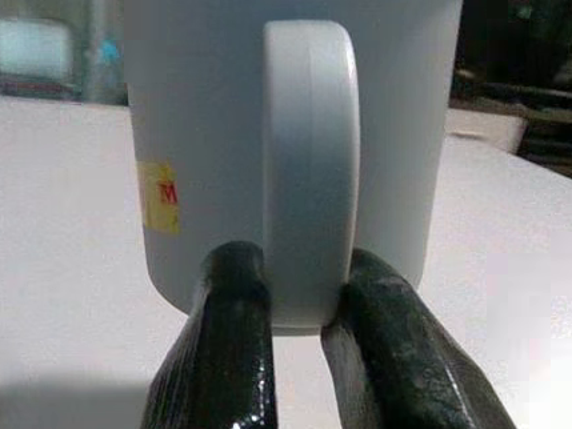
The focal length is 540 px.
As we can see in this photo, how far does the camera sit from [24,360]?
219 millimetres

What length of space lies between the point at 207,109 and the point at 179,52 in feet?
0.044

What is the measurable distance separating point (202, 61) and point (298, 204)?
0.140 feet

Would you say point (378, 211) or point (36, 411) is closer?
point (378, 211)

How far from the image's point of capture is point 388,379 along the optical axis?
0.214 feet

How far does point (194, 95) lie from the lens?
0.110 m

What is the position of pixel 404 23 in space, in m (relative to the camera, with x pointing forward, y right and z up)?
(0.107, 0.023, 0.037)

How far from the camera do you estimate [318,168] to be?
0.078 meters

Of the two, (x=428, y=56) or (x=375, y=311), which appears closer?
(x=375, y=311)

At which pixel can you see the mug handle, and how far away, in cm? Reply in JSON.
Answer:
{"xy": [308, 165], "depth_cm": 7.8}

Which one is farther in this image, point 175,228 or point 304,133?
point 175,228

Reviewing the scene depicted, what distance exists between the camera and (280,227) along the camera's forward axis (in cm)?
8.1

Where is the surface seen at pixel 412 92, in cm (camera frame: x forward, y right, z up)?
(11.6, 2.6, 2.5)

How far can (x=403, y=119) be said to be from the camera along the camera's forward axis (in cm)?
11.6

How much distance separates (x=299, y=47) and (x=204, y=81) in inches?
1.11

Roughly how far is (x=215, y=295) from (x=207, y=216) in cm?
4.2

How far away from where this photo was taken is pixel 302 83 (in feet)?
0.264

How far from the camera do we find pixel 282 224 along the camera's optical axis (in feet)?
0.264
